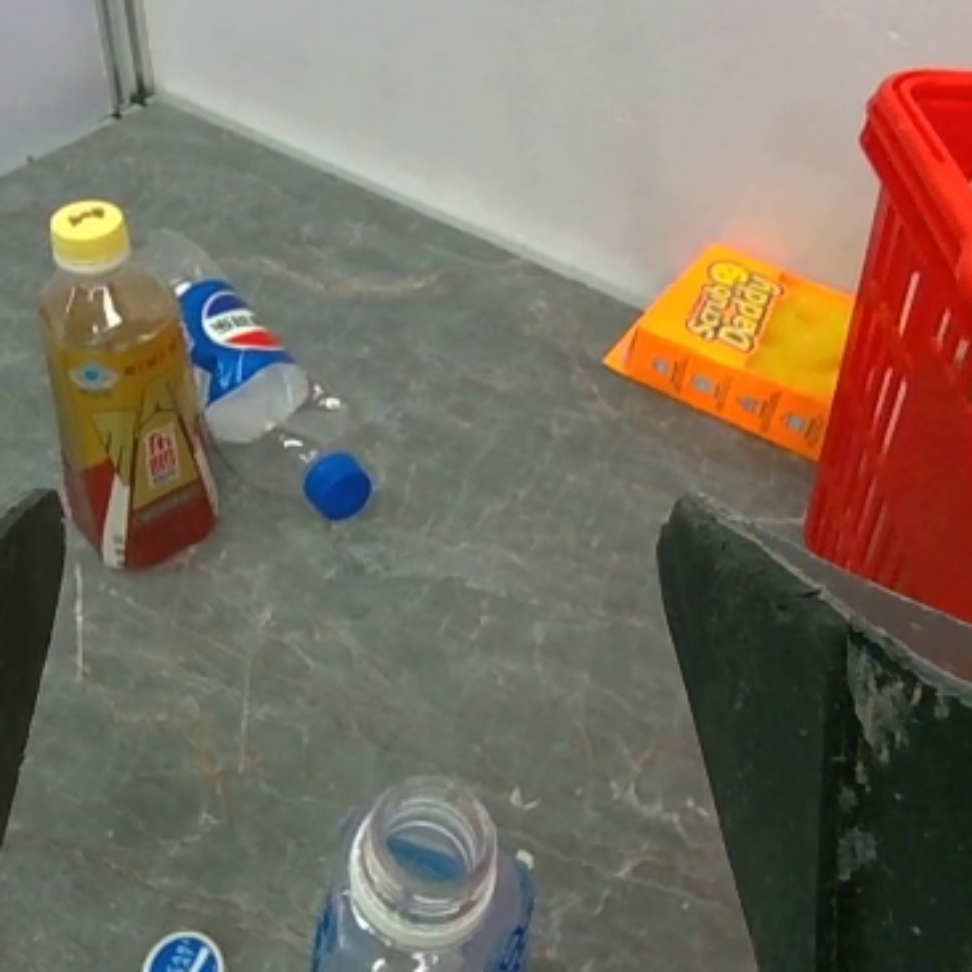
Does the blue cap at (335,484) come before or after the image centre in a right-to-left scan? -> after
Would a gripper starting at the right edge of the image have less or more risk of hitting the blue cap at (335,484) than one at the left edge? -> less
